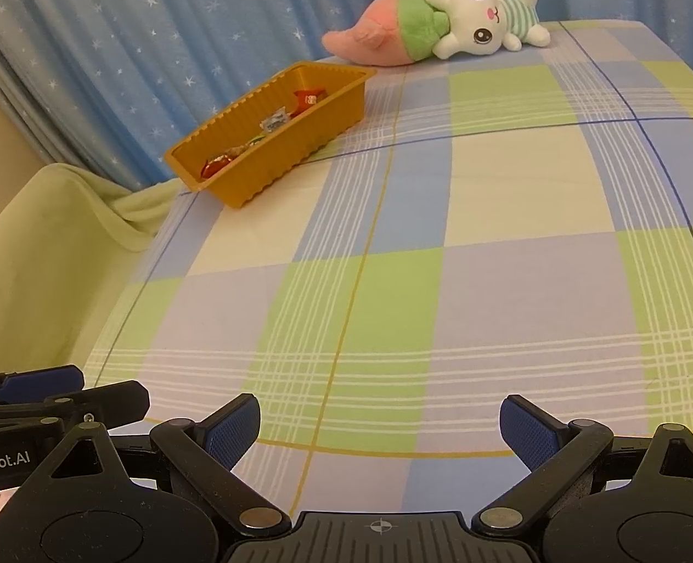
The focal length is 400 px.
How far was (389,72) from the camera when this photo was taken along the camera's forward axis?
614 mm

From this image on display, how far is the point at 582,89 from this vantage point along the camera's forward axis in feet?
1.352

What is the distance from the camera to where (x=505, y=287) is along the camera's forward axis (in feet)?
0.940

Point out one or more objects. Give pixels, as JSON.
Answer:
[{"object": "snacks", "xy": [271, 121]}]

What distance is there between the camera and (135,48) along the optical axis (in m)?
0.934

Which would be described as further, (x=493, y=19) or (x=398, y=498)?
(x=493, y=19)

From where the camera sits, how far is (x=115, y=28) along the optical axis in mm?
876

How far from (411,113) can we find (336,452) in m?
0.418

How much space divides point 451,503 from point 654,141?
39.3 centimetres

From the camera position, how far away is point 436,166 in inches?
16.10

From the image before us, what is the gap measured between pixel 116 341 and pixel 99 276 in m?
0.970

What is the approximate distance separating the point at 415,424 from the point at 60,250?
1293mm

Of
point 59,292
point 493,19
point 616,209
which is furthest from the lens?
point 59,292

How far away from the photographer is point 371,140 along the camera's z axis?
48.9 centimetres

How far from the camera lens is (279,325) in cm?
34.8

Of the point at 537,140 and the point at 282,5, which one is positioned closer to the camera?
the point at 537,140

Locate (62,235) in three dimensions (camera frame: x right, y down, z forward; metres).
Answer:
(-0.920, -0.159, 1.091)

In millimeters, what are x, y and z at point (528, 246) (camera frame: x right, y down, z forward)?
(143, -29, 303)
